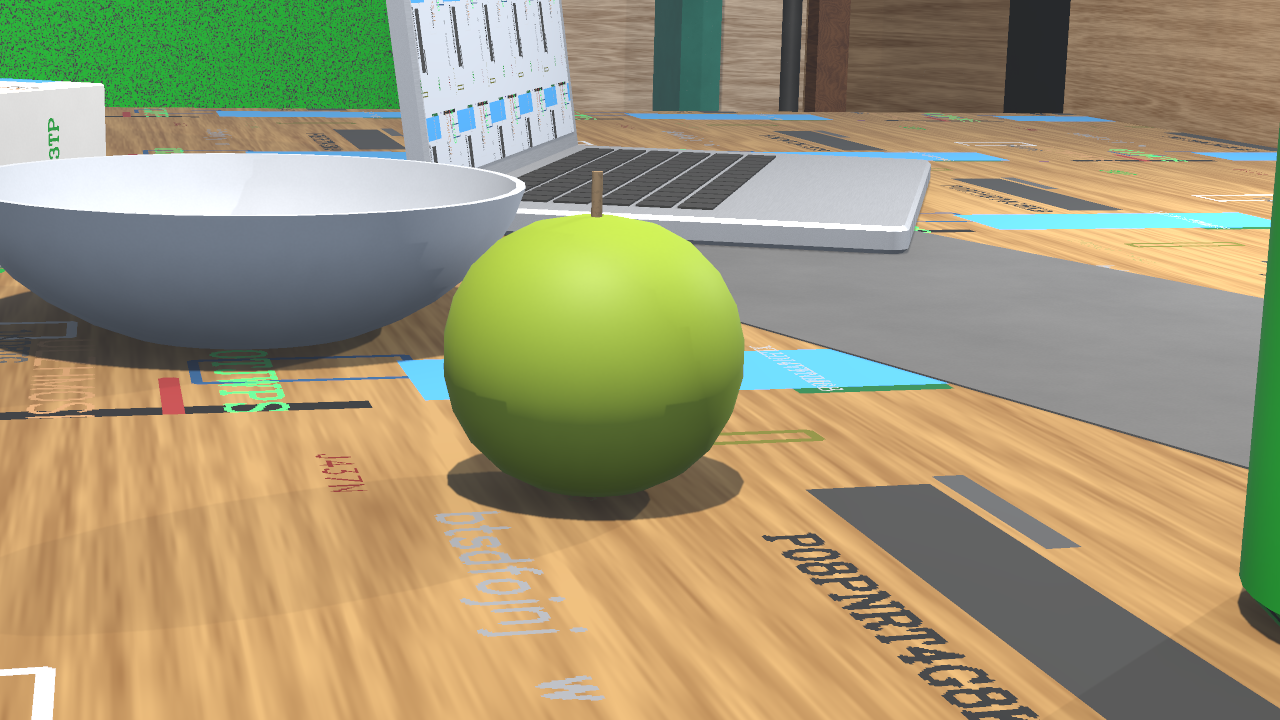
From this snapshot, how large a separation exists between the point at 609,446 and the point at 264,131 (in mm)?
984

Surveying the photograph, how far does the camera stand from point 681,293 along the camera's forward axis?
421 millimetres

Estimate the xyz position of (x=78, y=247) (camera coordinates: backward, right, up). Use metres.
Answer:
(-0.554, -0.159, 0.032)

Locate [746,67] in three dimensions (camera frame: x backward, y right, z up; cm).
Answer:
(-277.4, 15.1, 41.4)

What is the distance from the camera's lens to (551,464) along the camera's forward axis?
0.423 meters

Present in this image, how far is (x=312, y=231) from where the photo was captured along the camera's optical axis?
55.2cm

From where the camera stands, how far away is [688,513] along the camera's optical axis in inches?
17.08

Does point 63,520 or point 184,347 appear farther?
point 184,347

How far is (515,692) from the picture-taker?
325mm

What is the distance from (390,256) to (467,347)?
152 mm

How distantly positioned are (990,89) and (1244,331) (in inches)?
105.90

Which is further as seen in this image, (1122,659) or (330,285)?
(330,285)

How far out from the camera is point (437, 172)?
696 millimetres

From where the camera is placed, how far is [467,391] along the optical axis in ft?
1.401

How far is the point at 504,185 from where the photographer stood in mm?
660

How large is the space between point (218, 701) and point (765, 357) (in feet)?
1.042

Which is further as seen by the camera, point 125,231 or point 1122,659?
point 125,231
